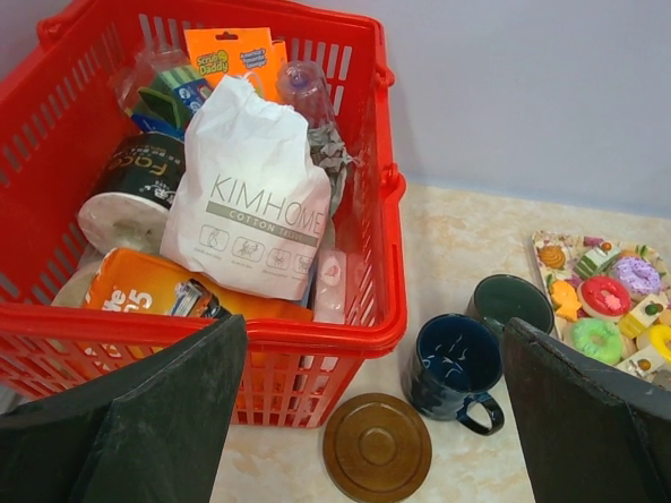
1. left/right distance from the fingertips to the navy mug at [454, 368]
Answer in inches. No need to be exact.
right 4 inches
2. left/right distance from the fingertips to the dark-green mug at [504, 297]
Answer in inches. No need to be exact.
right 6 inches
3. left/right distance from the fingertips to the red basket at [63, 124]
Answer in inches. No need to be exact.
left 11 inches
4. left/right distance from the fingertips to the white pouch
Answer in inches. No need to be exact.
left 4 inches
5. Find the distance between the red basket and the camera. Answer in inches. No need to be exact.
16 inches
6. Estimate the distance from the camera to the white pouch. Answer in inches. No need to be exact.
13 inches
